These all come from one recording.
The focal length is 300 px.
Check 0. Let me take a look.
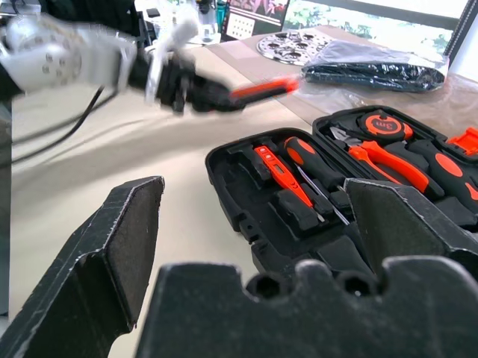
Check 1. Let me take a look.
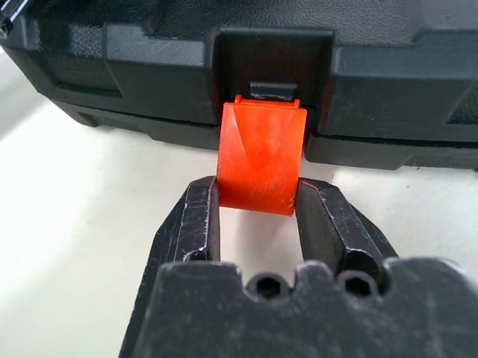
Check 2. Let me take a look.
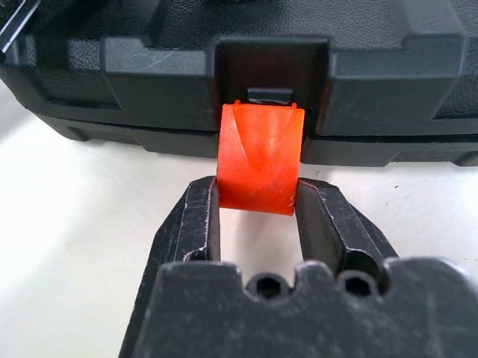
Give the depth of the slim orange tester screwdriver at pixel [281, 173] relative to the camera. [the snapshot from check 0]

approximately 32.8 cm

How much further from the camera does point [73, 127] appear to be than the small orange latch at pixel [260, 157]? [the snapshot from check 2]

approximately 4.2 cm

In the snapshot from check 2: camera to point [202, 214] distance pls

approximately 7.3 cm

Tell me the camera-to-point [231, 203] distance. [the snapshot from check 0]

approximately 29.6 cm

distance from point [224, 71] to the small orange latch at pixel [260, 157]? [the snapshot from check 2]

approximately 3.1 cm

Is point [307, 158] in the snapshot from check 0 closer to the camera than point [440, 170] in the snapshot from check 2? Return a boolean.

false

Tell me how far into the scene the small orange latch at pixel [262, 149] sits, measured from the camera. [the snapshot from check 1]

approximately 9.7 cm

